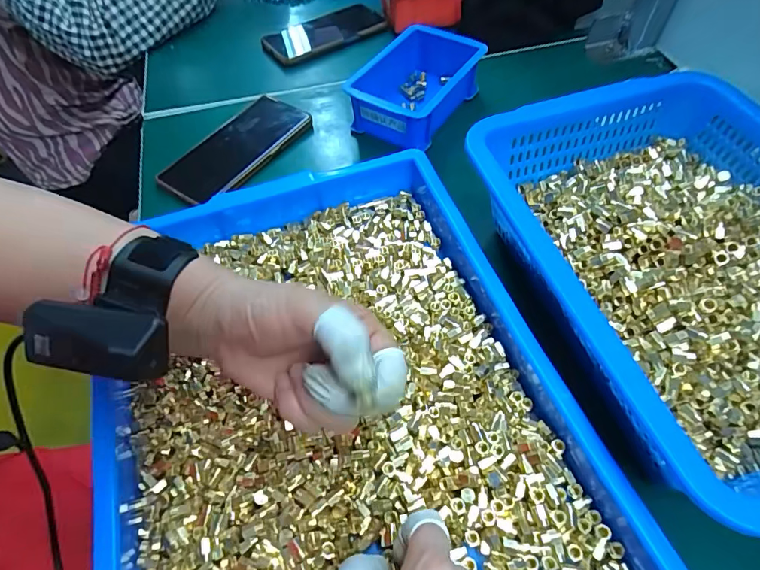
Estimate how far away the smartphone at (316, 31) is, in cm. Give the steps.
Opposite edges: (269, 54), (380, 13)
Actual span across the line of sight ≈ 16.2 cm
Apparent span = √((380 - 269)² + (54 - 13)²) = 118 px
Focal length ≈ 460 px
Distance from the camera = focal length · actual span / apparent span = 460 · 16.2 / 118 = 63.2 cm
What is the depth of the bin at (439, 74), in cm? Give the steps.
Opposite edges: (364, 66), (471, 99)
Actual span across the line of sight ≈ 12.0 cm
Apparent span = √((471 - 364)² + (99 - 66)²) = 112 px
Distance from the camera = focal length · actual span / apparent span = 460 · 12.0 / 112 = 49.3 cm
